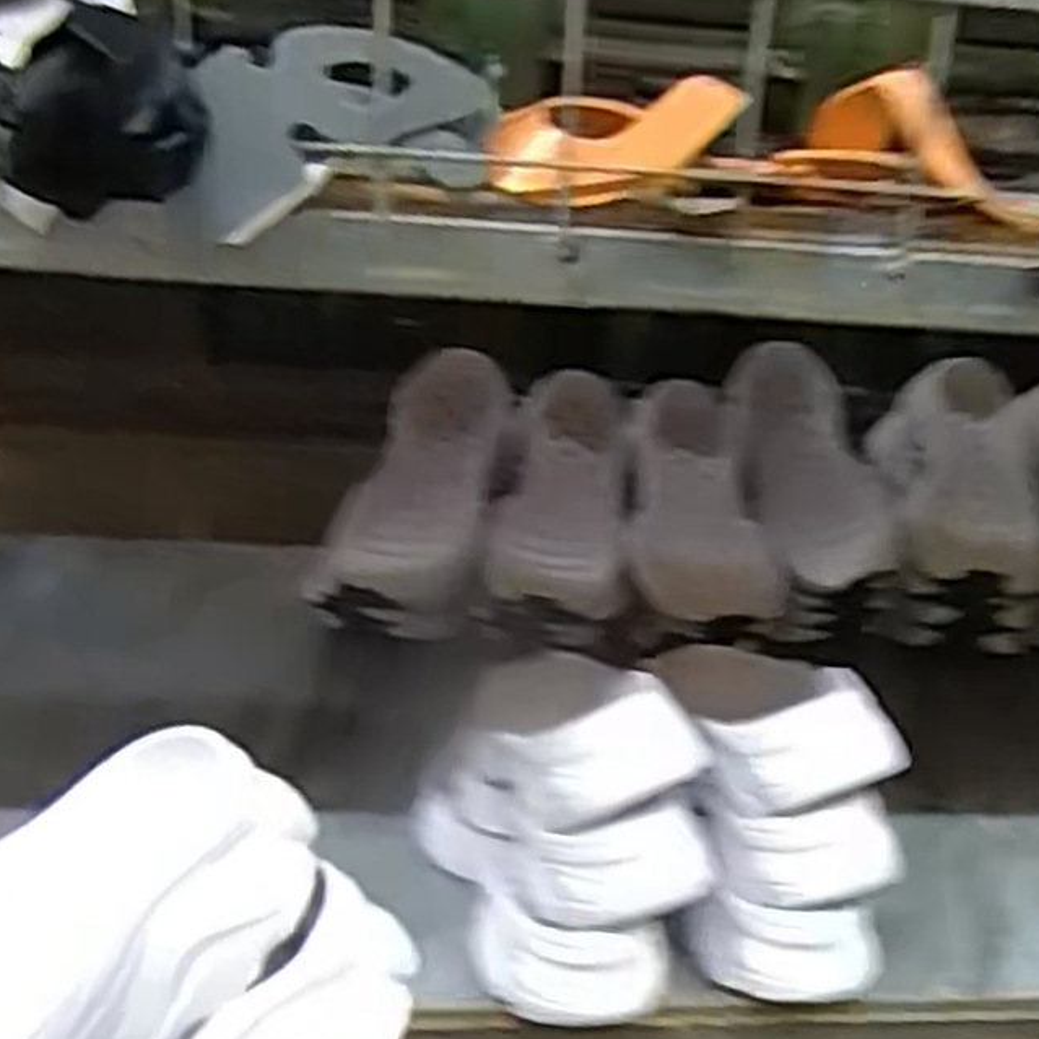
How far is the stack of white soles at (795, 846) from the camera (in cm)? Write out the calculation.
Opposite edges: (774, 657), (815, 1004)
Actual size ≈ 18.4 cm
Size in the image = √((815 − 774)² + (1004 − 657)²) = 349 px
Focal length ≈ 1270 px
Distance from the camera = focal length × actual size ÷ size in the image = 1270 × 18.4 ÷ 349 = 67.0 cm
